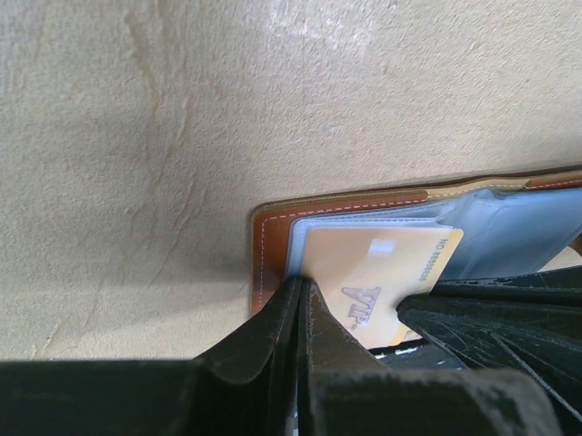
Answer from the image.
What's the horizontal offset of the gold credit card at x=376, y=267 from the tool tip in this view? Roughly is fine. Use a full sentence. The sideways correction needed to align the end effector with the gold credit card at x=376, y=267 is 0.03 meters right.
